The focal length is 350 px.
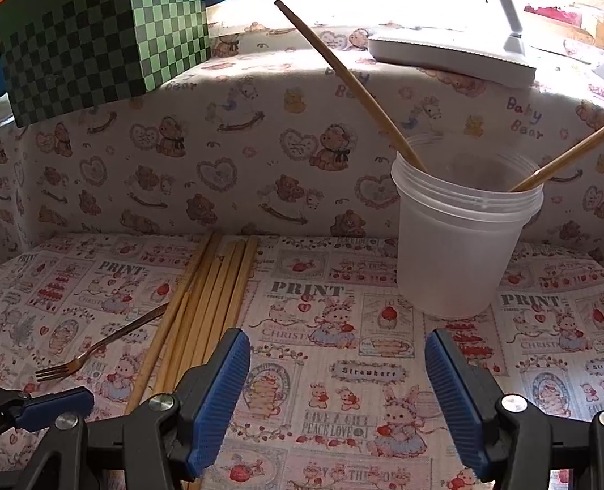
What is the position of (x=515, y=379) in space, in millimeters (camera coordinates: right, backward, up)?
(130, -174, -85)

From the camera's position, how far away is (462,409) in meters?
0.074

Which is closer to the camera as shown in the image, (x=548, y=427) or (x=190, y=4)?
(x=548, y=427)

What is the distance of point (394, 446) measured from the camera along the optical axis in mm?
155

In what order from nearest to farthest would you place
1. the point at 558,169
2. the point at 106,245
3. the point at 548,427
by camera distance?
the point at 548,427, the point at 558,169, the point at 106,245

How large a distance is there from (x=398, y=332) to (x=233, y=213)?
0.173m

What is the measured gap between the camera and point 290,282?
10.49 inches

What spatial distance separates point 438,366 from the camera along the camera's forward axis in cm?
9.8

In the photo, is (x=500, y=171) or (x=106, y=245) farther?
(x=106, y=245)

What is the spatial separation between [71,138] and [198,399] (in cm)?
30.7

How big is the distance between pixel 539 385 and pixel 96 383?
0.289m

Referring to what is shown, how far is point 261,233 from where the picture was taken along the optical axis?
1.028 ft

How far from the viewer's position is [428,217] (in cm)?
18.2

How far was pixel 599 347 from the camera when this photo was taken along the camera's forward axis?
0.176 m

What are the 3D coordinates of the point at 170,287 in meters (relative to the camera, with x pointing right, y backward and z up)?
(-0.107, -0.268, -0.034)

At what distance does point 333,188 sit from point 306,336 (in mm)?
119

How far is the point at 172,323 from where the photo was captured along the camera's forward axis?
0.770 feet

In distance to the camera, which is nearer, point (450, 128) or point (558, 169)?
point (558, 169)

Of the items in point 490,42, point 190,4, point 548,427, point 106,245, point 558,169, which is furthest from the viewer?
point 106,245

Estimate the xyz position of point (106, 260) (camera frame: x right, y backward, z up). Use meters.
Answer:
(-0.193, -0.303, -0.015)

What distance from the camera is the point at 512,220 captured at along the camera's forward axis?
16.1cm

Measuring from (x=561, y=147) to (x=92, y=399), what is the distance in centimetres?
38.1

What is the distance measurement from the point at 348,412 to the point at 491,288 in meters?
0.125
